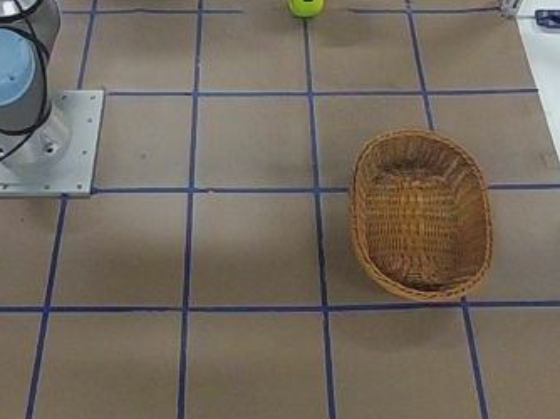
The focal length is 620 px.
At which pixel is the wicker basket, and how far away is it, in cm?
(421, 210), 113.6 cm
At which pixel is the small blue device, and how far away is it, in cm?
(547, 17), 149.1 cm
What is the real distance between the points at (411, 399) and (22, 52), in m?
0.853
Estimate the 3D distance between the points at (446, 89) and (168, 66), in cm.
59.6
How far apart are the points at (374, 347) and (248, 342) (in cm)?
20.9
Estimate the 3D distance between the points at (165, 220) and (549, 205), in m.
0.718
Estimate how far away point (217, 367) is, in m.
1.016
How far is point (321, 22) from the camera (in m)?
1.402
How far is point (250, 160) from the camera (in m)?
1.220
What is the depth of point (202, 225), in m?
1.146
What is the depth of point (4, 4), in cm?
105.3
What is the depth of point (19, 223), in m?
1.151
